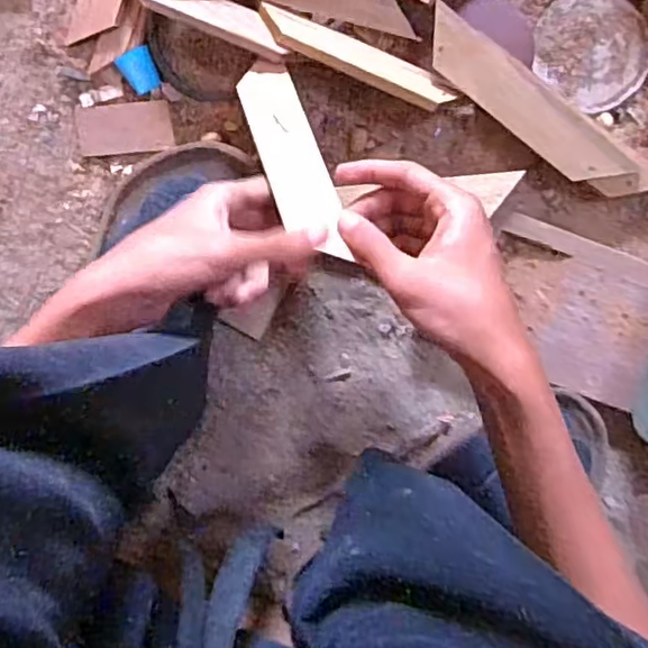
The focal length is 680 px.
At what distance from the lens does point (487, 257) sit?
35.6 centimetres

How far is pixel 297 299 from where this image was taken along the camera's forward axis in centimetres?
50.8

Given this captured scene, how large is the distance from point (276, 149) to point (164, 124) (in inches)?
3.95

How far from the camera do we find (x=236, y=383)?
1.722ft

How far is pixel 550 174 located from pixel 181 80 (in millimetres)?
271

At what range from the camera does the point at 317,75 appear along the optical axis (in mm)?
452

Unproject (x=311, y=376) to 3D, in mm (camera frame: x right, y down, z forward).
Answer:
(-10, 33, 528)

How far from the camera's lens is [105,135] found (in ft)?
1.533

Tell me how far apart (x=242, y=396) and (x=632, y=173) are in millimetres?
316

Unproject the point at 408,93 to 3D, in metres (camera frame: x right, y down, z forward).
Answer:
(0.055, -0.152, 0.429)

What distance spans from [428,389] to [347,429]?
0.219 ft

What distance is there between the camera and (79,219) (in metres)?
0.485

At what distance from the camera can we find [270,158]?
40.9 centimetres

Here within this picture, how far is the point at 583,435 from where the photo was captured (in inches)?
20.18

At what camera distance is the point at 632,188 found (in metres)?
0.460

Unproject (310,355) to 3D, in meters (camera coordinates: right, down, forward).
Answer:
(-0.011, 0.017, 0.524)

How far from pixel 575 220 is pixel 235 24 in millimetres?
277
